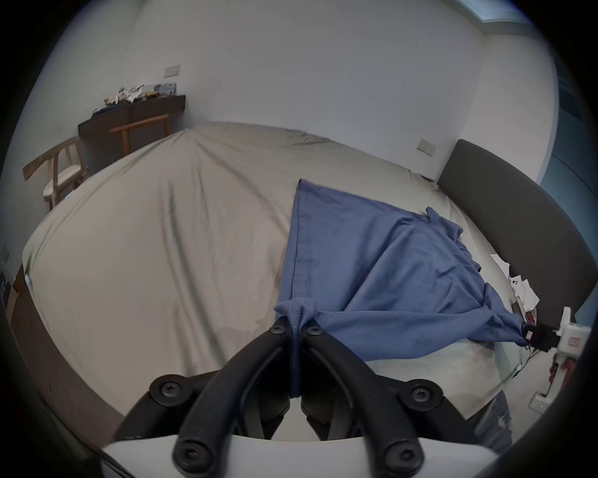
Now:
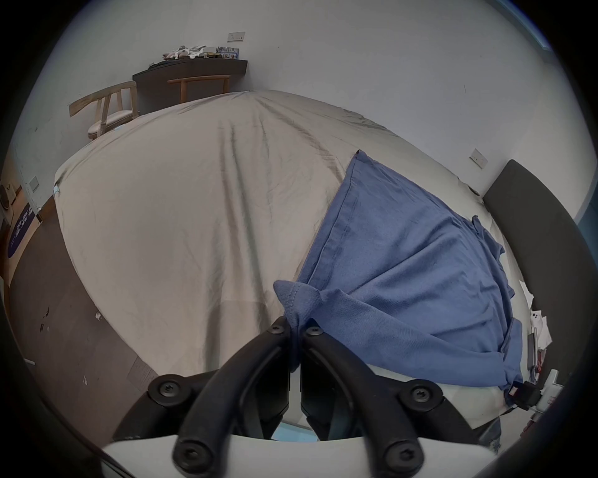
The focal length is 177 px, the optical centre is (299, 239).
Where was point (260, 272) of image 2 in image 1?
[223, 356]
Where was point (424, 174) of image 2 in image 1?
[373, 182]
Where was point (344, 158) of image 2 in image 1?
[285, 197]
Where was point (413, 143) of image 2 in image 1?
[358, 147]
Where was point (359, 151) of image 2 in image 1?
[301, 181]
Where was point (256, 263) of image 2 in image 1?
[218, 348]
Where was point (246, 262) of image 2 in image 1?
[209, 350]
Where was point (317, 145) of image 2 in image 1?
[256, 190]
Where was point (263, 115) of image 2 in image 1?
[201, 162]
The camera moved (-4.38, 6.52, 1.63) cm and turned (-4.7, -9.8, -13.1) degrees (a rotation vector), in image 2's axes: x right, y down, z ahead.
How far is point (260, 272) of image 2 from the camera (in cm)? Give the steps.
Same point in image 1: (223, 356)
Lens distortion: too large to triangulate
Depth by eye ≈ 16.3 cm
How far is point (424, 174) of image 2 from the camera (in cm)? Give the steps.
Same point in image 1: (373, 182)
Lens distortion: too large to triangulate
Depth by eye ≈ 56.6 cm
